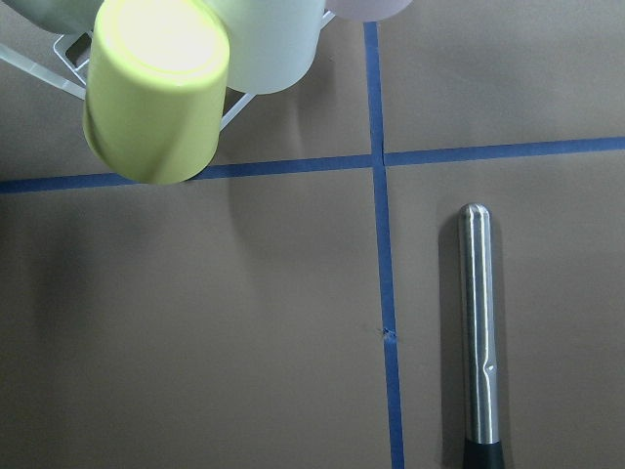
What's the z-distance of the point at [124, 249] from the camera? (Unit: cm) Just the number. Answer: 35.1
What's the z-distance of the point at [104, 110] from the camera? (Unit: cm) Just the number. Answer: 21.5
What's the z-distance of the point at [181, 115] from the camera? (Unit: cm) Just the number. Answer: 21.1
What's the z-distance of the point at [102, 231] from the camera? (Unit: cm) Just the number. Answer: 35.1
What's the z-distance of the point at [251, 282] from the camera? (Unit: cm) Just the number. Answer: 34.9
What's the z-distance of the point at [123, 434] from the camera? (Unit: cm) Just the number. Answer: 35.6
